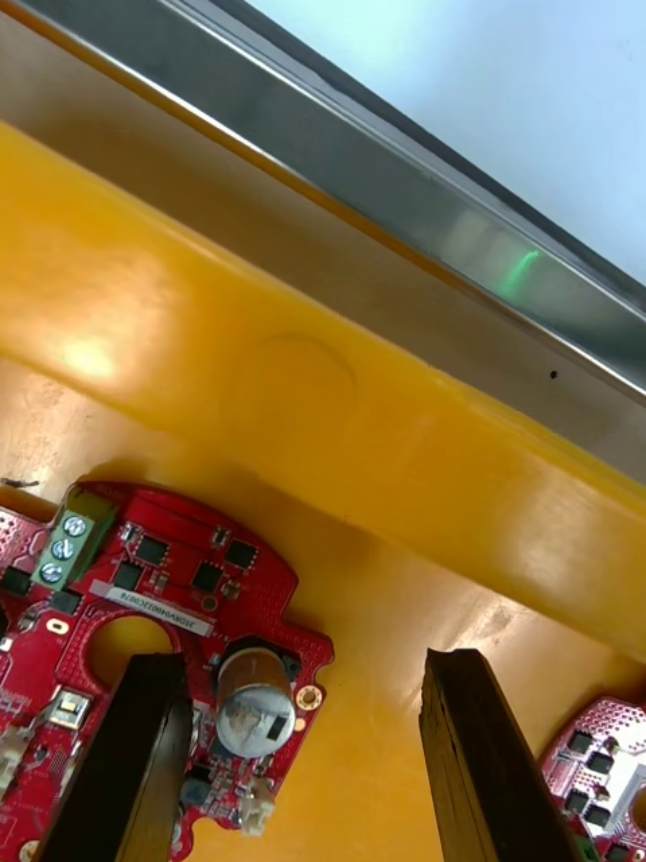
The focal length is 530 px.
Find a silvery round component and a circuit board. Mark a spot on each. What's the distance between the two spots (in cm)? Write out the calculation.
Silvery round component: at (255, 698), depth ≈ 10.8 cm
Circuit board: at (209, 585), depth ≈ 11.7 cm
Offset across the image ≈ 2.3 cm
Depth offset = 11.7 - 10.8 = 0.9 cm
Total distance = √(offset across the image² + depth offset²) = √(2.3² + 0.9²) = 2.5 cm
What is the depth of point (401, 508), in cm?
5.3
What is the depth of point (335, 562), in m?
0.125
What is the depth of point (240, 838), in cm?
14.3
